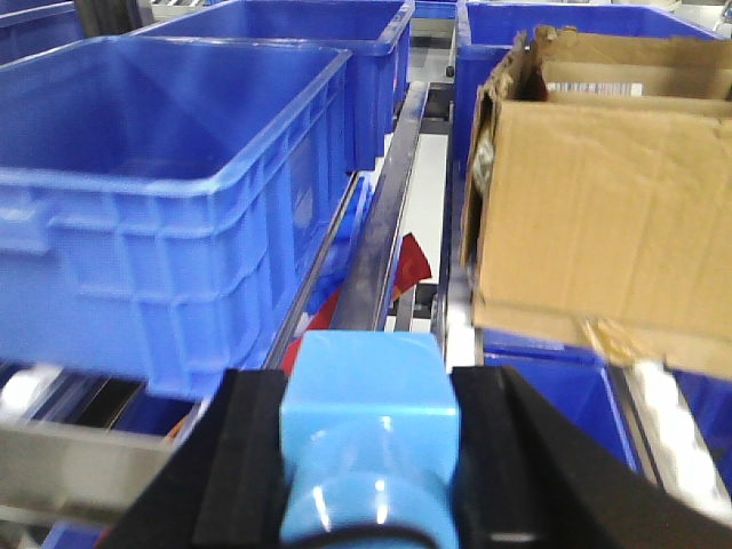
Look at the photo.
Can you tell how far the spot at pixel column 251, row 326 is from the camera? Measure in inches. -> Approximately 16.6 in.
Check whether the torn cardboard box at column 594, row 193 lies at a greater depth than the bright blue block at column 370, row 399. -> yep
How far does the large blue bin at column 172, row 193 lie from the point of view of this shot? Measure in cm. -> Looks like 31.9 cm.
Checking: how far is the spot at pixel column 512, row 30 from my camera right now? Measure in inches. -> 43.9 in.
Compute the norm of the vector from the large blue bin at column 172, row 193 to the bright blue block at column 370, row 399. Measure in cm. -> Close to 25.7 cm.
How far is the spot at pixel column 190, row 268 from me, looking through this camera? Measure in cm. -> Roughly 34.8 cm.
